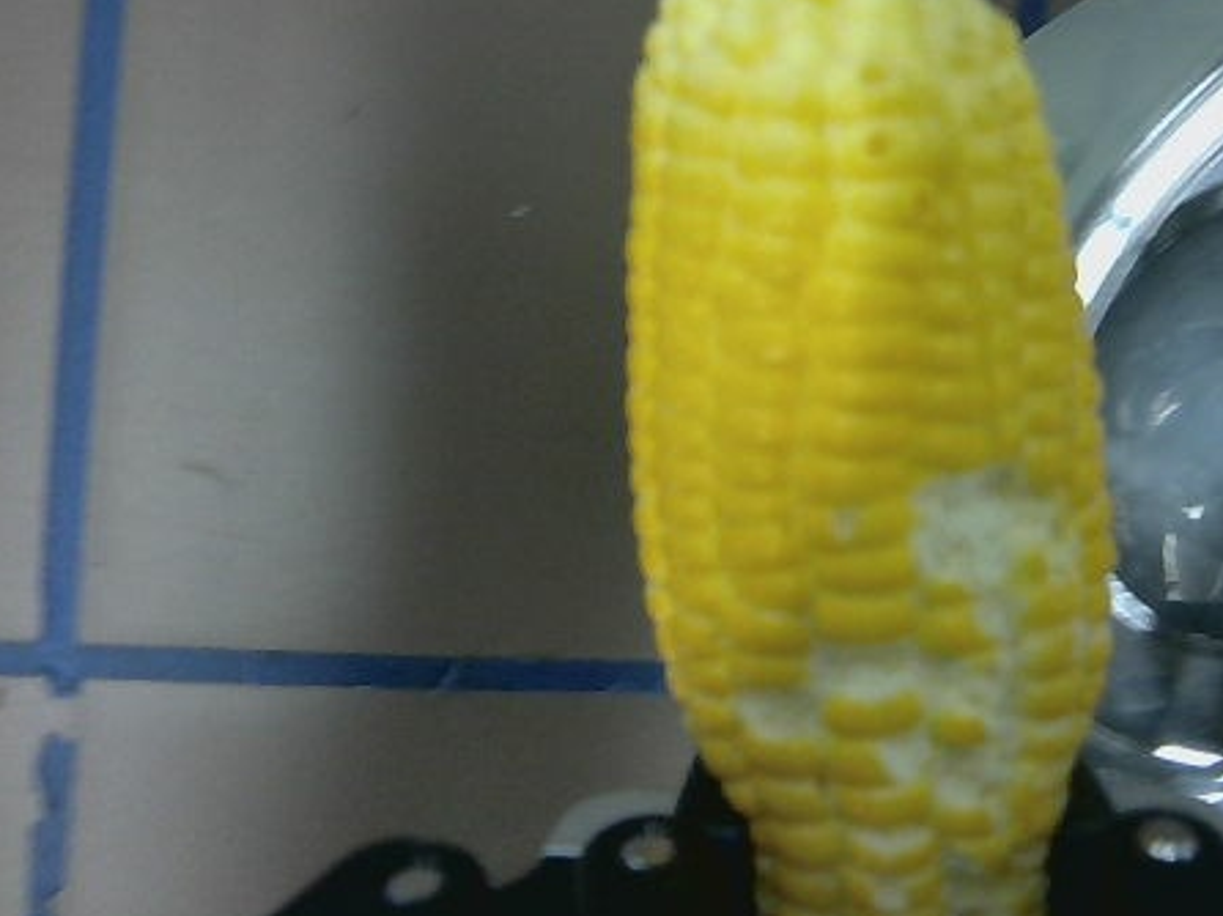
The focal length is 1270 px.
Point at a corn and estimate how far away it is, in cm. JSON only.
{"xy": [865, 399], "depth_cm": 11.1}
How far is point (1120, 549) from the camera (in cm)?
35.1
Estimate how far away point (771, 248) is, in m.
0.11
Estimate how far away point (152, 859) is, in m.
0.36
